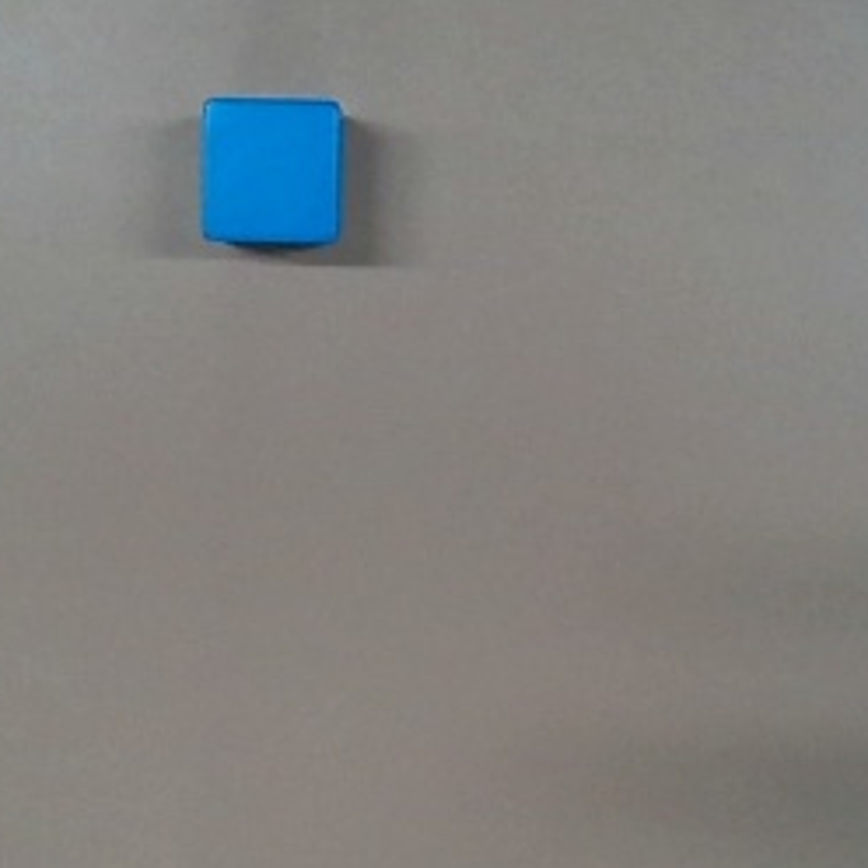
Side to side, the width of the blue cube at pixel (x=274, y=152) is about 48 mm.
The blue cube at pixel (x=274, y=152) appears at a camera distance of 477 mm.
